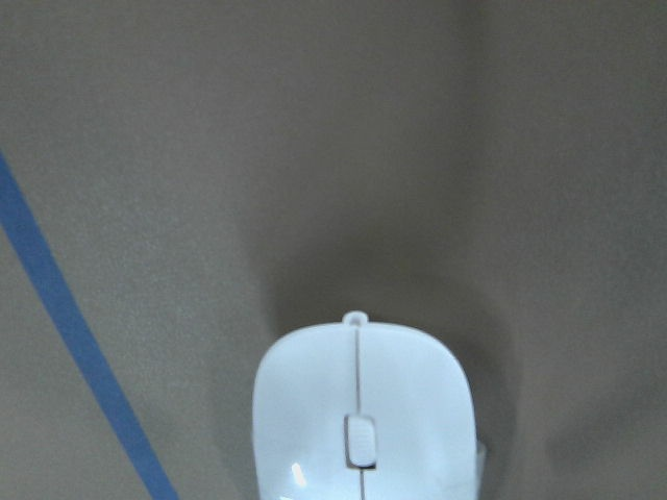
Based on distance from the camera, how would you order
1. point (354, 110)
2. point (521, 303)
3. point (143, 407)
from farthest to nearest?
point (143, 407) > point (521, 303) > point (354, 110)

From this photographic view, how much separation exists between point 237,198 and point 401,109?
0.048 metres

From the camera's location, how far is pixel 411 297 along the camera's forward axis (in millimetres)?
138

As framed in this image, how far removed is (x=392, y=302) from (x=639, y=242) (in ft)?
0.220

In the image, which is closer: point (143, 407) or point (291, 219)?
point (291, 219)

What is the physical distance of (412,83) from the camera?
0.113 m

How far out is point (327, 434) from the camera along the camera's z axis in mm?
139

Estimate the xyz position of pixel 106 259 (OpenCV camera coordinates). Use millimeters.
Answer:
(-67, 2, 144)

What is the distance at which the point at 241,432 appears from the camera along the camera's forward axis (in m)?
0.170

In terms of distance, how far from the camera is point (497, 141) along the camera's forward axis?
0.117 meters

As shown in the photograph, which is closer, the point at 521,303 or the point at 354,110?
the point at 354,110

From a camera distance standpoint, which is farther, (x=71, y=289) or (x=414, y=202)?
(x=71, y=289)

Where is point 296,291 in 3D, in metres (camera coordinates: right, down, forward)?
(-0.011, 0.011, 0.140)

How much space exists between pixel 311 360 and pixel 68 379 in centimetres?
9.4

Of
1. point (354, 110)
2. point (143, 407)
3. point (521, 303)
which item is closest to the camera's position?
point (354, 110)

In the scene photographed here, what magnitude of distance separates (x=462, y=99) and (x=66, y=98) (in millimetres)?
98

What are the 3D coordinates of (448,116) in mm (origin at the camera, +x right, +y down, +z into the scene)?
(27, -32, 115)

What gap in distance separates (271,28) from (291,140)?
25 mm

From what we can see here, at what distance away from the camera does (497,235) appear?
0.416ft

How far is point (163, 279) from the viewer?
0.474 feet

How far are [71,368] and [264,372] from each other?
0.076m

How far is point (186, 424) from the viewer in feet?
0.563

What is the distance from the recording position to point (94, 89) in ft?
0.395
